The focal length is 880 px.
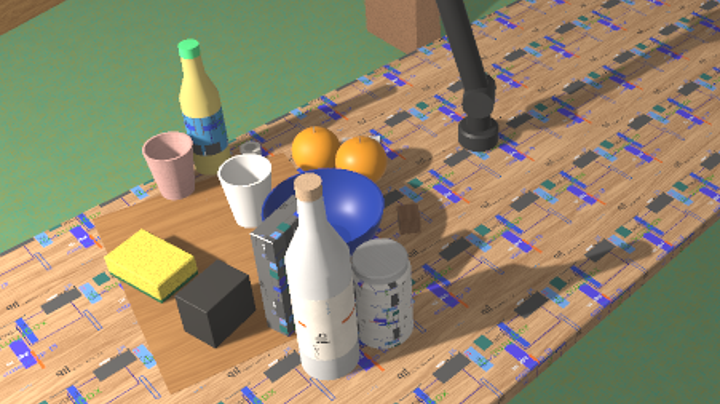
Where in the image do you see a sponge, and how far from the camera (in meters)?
[152, 265], 1.296 meters

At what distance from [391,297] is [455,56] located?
454 mm

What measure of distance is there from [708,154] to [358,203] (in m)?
0.605

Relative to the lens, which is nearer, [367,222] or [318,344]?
[318,344]

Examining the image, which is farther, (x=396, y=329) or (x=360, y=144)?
(x=360, y=144)

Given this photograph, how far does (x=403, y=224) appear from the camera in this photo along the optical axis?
4.404 ft

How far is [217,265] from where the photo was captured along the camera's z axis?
1235mm

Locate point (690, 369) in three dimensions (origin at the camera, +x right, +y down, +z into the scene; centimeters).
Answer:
(84.1, 43.2, 220.3)

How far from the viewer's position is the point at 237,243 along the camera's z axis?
4.490 feet

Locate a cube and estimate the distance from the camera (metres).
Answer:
(409, 219), 1.337 metres

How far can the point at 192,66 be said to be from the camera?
4.503 feet

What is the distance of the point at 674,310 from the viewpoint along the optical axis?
2.349 metres

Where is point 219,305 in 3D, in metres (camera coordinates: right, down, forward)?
(-0.178, 0.132, 1.191)

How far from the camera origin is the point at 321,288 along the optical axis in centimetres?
105.4

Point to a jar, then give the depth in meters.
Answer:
[382,293], 1.118 meters

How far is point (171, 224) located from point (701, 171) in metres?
0.855

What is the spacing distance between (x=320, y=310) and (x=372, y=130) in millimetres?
546

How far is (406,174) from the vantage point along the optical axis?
146.1 cm

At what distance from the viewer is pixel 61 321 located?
128.1 cm

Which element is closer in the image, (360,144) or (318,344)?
(318,344)

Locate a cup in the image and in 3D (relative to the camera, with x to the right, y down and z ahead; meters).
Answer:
(246, 197), at (-0.164, -0.008, 1.339)
